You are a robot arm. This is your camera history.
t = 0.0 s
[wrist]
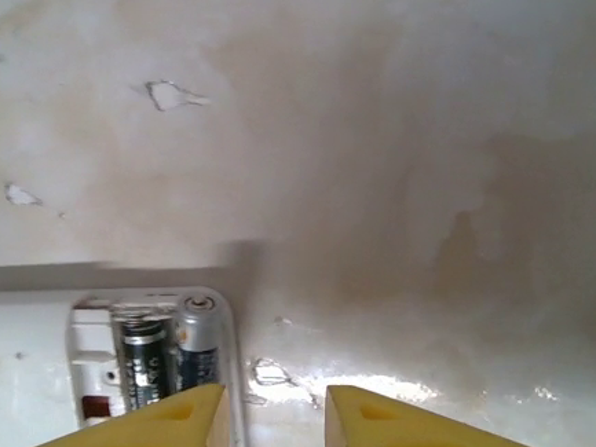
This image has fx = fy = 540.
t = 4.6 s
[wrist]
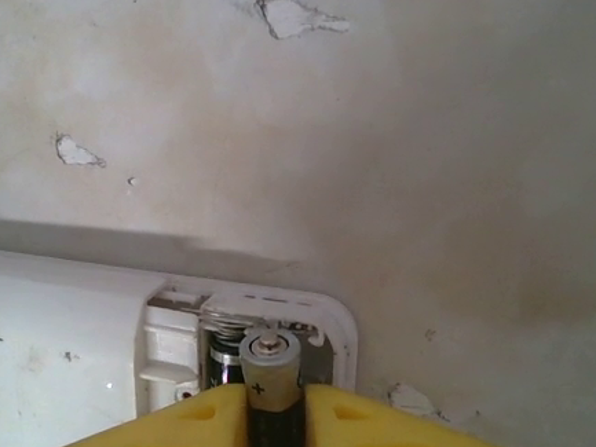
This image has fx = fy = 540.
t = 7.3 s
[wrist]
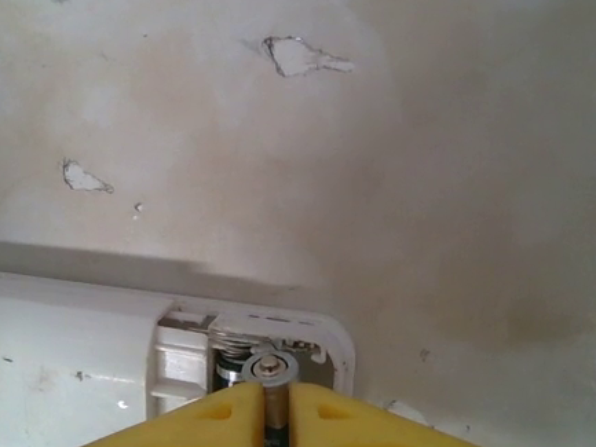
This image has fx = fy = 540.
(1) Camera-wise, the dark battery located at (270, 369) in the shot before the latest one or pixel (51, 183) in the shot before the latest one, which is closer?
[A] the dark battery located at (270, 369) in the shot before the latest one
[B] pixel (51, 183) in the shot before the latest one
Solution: A
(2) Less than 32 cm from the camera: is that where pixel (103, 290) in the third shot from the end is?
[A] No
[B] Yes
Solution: B
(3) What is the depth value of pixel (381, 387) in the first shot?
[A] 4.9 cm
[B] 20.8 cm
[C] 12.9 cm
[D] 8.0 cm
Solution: C
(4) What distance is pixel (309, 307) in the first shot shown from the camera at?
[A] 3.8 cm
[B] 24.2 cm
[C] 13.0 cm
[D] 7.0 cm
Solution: C
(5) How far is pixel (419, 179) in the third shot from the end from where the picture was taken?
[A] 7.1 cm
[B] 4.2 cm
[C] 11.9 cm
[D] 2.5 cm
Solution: C
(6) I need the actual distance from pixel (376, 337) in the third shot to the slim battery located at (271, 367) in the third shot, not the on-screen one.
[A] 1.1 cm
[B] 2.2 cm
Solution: B
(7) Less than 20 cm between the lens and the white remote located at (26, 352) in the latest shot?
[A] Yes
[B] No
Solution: A
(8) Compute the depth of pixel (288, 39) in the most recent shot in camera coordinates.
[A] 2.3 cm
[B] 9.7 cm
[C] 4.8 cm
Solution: B
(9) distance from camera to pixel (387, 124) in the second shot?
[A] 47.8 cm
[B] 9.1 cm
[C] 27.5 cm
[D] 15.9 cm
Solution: B
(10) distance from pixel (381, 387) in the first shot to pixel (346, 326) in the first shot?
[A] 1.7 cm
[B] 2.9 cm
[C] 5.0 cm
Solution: A
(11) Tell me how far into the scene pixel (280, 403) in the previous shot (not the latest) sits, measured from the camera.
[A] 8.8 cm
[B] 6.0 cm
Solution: A
